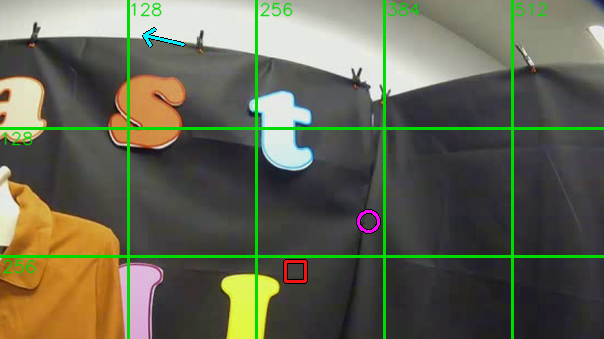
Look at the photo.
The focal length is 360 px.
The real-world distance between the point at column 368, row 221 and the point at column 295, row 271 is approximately 33.4 cm.
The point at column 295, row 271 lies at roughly 103.6 cm from the camera.
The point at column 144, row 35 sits 99.9 cm from the camera.
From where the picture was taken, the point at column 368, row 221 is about 120.9 cm away.
